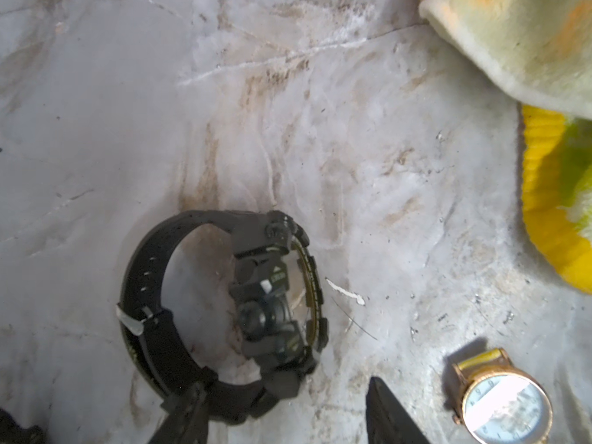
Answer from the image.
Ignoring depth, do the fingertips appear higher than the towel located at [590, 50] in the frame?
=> No.
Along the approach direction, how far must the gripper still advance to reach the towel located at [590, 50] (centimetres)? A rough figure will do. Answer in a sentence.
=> The towel located at [590, 50] is 4 cm ahead.
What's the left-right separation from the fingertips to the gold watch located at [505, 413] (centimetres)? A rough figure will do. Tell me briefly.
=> Estimate: 8 cm right.
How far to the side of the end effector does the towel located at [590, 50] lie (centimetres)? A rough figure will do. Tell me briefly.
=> About 9 cm right, I think.
